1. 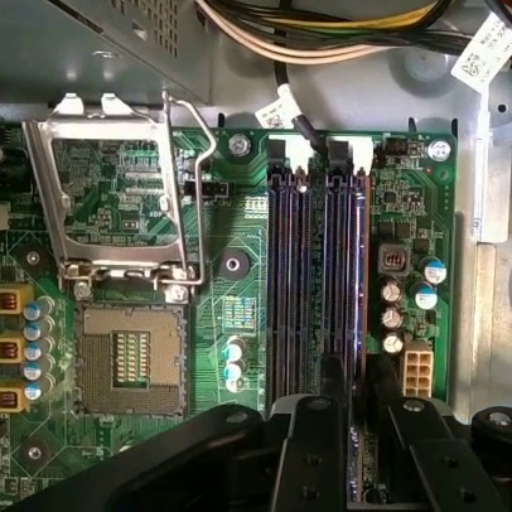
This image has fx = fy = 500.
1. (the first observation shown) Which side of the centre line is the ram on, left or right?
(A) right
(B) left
A
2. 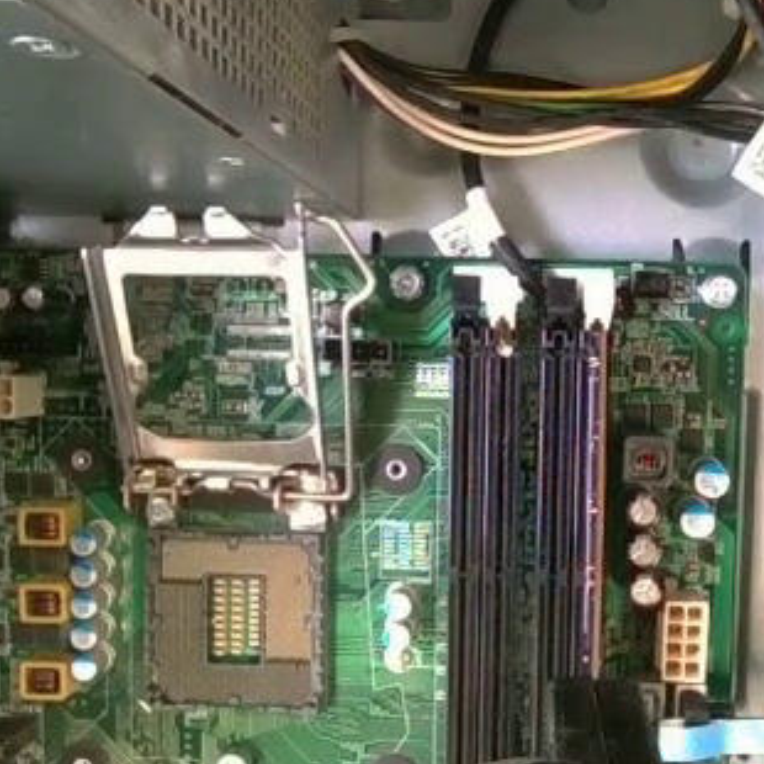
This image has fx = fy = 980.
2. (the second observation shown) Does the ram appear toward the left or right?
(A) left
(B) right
B
